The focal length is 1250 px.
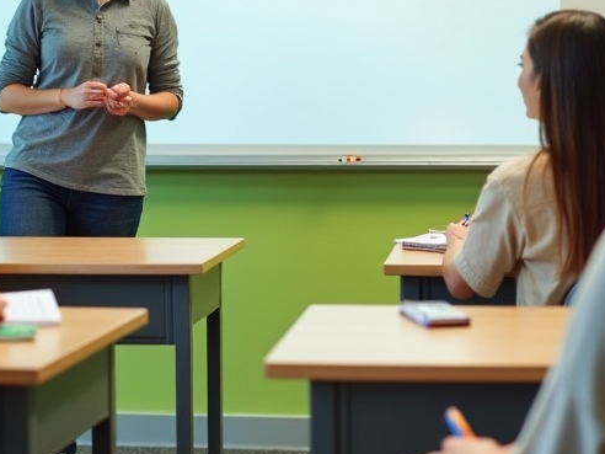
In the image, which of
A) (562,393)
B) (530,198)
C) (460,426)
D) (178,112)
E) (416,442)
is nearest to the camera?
(562,393)

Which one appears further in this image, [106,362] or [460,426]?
[106,362]

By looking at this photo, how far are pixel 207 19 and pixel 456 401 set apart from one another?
2.64 m

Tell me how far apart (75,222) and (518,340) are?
1951 millimetres

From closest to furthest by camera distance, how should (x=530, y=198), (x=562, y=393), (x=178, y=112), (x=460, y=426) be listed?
1. (x=562, y=393)
2. (x=460, y=426)
3. (x=530, y=198)
4. (x=178, y=112)

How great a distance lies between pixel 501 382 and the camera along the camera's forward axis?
1834 millimetres

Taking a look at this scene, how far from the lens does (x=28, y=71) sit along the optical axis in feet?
12.1

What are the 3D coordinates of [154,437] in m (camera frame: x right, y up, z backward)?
(-0.52, -0.74, -4.46)

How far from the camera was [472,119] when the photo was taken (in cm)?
419

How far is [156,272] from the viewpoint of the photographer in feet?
9.23

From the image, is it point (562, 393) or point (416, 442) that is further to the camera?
point (416, 442)

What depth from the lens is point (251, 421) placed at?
4.42m

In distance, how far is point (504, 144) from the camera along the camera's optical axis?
4185mm

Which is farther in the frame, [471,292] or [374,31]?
[374,31]

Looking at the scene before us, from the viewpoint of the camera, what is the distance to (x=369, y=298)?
14.2ft

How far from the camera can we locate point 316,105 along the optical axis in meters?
4.23

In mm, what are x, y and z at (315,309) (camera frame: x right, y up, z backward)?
(23, -147, -2261)

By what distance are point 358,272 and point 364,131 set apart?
491 mm

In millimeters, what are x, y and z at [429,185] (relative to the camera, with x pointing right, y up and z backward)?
(430, 142, -4253)

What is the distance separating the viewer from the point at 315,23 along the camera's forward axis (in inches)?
165

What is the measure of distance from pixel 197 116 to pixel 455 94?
0.88 meters

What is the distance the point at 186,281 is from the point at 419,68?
1.63 meters

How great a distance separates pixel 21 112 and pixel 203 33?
88cm
